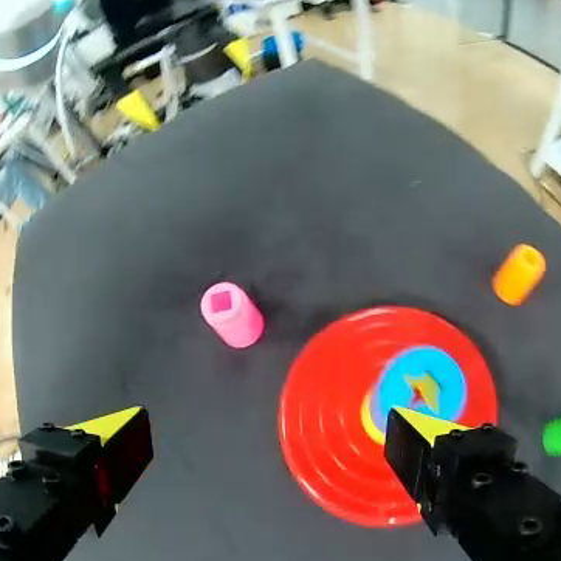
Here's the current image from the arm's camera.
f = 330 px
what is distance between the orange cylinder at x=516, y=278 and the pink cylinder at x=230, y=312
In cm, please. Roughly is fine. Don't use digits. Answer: twenty-four centimetres
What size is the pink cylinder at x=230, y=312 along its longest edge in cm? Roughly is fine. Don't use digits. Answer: six centimetres
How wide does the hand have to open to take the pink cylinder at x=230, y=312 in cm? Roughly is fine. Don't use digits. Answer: four centimetres
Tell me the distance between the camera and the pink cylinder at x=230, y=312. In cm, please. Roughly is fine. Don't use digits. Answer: twenty-four centimetres
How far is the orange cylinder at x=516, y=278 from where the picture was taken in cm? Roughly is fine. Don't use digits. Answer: twenty-two centimetres
